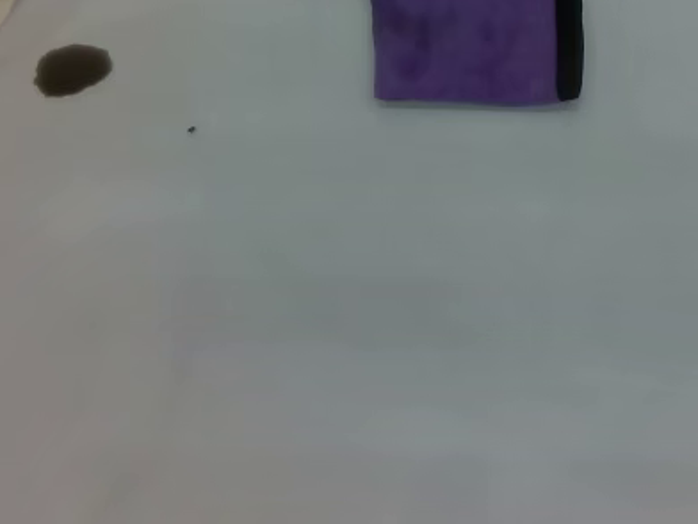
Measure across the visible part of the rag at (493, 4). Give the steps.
Physical size ≈ 11.8 cm
Edges: (371, 4), (581, 4)
Apparent size = 581 - 371 = 210 px
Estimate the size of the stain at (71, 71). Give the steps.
Physical size ≈ 4.2 cm
Edges: (36, 71), (111, 71)
Apparent size = 111 - 36 = 75 px
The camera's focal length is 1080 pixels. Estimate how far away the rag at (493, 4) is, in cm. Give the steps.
Distance = focal length × physical size / apparent size = 1080 × 11.8 / 210 = 60.7 cm
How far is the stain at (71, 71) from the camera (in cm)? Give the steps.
Distance = focal length × physical size / apparent size = 1080 × 4.2 / 75 = 60.5 cm
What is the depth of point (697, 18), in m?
0.60
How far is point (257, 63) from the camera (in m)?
0.60
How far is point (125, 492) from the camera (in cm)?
48.2
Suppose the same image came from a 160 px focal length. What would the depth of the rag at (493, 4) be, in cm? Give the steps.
Distance = focal length × physical size / apparent size = 160 × 11.8 / 210 = 9.0 cm
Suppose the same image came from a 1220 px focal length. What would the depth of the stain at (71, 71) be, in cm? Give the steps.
Distance = focal length × physical size / apparent size = 1220 × 4.2 / 75 = 68.3 cm
